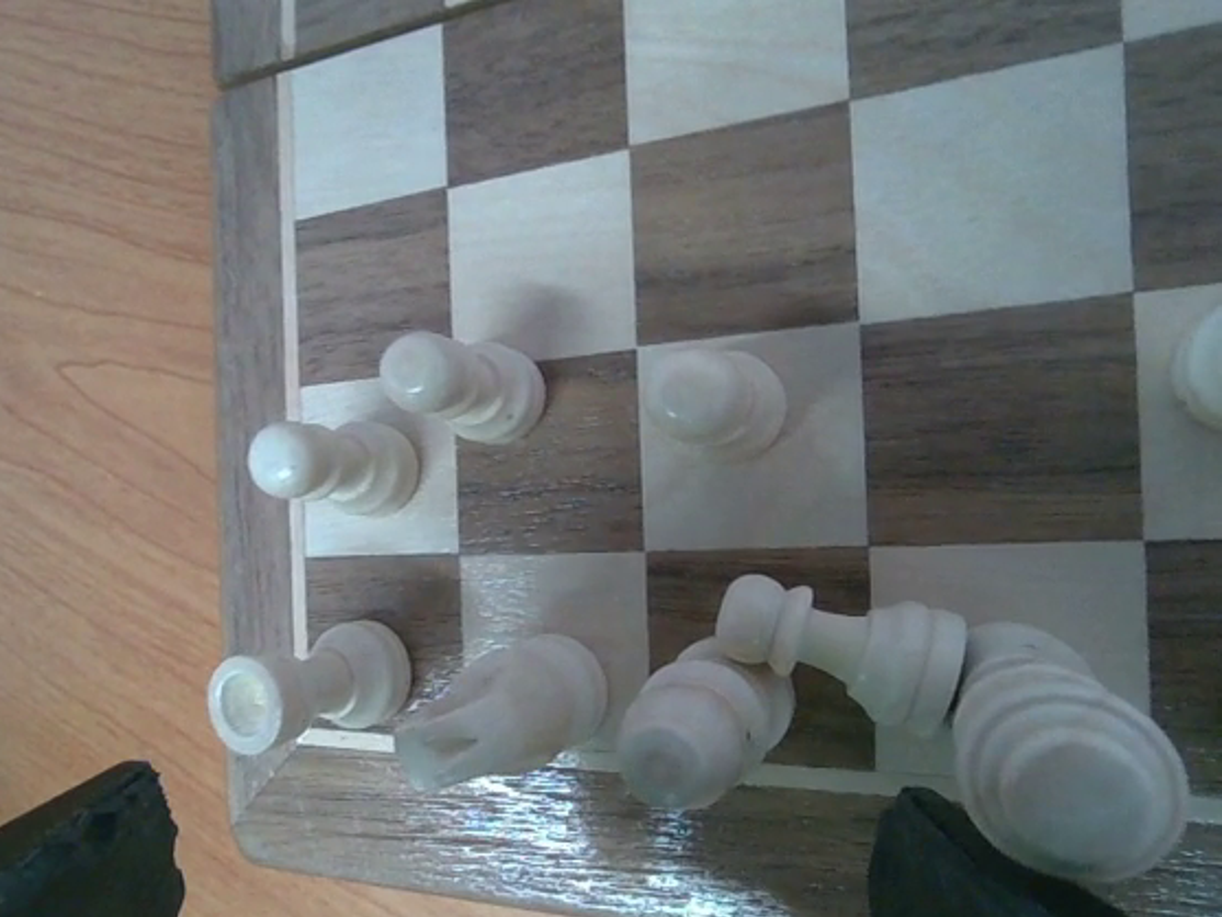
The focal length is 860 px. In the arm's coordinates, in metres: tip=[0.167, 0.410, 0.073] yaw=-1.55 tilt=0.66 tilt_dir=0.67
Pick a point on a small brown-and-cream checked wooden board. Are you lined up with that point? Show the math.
Small brown-and-cream checked wooden board: pixel (946, 207)
Where the gripper would land if lowered vertically: (632, 748)
Offset right in the image ≈ 0.044 m
Offset up in the image ≈ 0.073 m
Image right, in the arm's axes = (cos(yaw), sin(yaw)) = (cos(-1.55), sin(-1.55)) = (0.021, -1.000)
Image up, in the arm's axes = (-sin(yaw), cos(yaw)) = (1.000, 0.021)
Move = offset right * image right + offset up * image up = 0.044 * (0.021, -1.000) + 0.073 * (1.000, 0.021) = (0.074, -0.042) m
New position = tip + move = (0.167, 0.410) + (0.074, -0.042) = (0.241, 0.368) m
Distance to move = sqrt(0.074^2 + (-0.042)^2) = 0.085 m
Lined up (within 0.02 m)? 0.085 >= 0.02, so no
